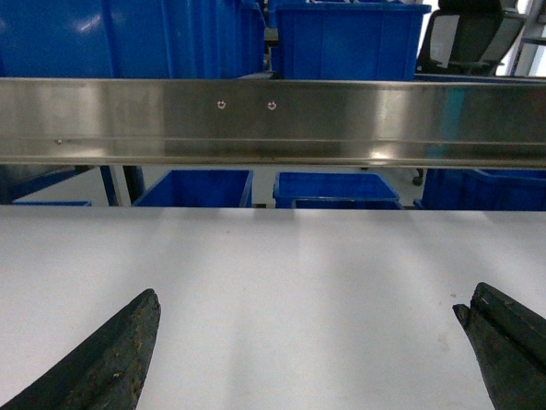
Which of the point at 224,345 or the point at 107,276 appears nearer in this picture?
the point at 224,345

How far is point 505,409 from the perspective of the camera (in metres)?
0.078

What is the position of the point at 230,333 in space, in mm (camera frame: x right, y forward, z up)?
(-38, 334, -117)

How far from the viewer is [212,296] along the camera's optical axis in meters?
0.378

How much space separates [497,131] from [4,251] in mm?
609

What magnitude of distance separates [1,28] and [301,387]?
478mm

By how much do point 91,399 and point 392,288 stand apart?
1.186 feet

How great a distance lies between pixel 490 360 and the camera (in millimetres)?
89

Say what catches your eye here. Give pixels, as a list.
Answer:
- office chair [467, 34]

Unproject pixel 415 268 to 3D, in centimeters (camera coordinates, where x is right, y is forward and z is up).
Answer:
(16.4, 41.9, -7.3)

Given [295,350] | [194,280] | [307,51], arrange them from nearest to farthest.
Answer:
[295,350], [194,280], [307,51]

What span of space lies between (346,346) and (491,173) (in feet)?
2.098

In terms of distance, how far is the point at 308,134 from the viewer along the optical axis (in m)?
0.442

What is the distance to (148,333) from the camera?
9.1 centimetres

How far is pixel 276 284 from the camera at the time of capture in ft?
1.293

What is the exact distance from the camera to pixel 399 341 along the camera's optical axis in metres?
0.326

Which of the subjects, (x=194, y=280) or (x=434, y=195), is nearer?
(x=194, y=280)

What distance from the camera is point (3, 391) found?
29.0 cm
